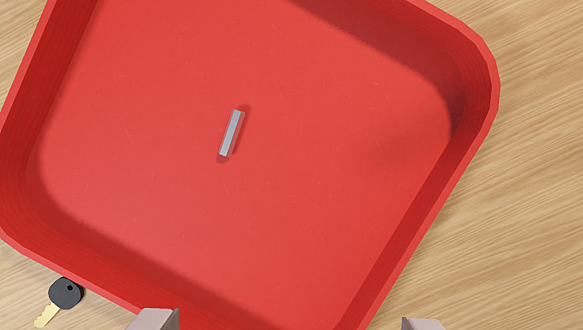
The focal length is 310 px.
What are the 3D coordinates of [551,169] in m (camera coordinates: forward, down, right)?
(0.201, 0.003, 0.169)

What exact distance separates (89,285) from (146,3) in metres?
0.18

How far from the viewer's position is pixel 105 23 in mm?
197

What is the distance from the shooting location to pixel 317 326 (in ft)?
0.70

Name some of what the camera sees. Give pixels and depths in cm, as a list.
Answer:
- key (60, 299): 21.8 cm
- tray (293, 176): 20.4 cm

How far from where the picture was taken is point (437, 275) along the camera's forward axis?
21.1 cm

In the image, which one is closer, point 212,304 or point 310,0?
point 310,0

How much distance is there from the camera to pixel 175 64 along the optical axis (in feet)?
0.65

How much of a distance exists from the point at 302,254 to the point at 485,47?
164mm

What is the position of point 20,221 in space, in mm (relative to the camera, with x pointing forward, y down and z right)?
(199, 36, -175)

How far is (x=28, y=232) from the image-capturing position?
0.649ft

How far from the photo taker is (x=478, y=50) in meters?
0.17

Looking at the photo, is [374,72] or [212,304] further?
[212,304]

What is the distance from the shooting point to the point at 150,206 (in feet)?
0.69

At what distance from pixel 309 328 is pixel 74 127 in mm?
210

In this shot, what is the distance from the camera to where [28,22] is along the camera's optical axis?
20.2 cm

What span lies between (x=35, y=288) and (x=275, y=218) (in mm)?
182
